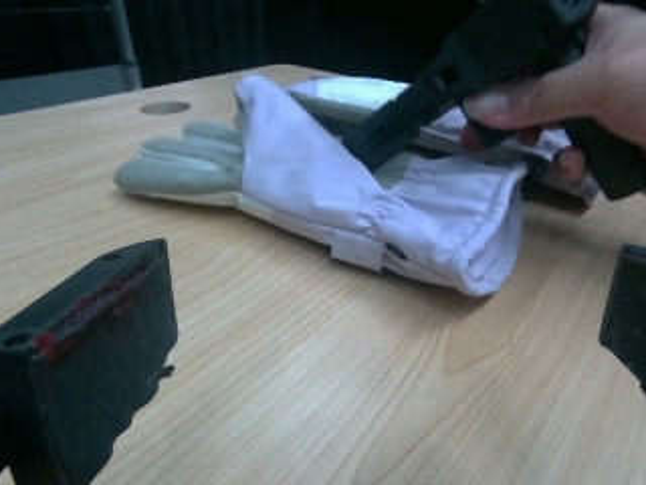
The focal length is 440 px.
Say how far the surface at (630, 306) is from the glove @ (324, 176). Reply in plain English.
The actual distance between the surface at (630, 306) and the glove @ (324, 176) is close to 165 millimeters.
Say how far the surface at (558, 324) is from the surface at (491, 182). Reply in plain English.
The actual distance between the surface at (558, 324) and the surface at (491, 182) is close to 72 millimeters.
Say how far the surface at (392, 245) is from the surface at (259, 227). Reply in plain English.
The actual distance between the surface at (392, 245) and the surface at (259, 227) is close to 91 millimeters.
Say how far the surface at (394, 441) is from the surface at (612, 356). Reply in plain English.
The actual distance between the surface at (394, 441) and the surface at (612, 356) is close to 100 millimeters.
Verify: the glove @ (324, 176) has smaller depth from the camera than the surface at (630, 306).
nope
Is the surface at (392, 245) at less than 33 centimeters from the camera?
yep
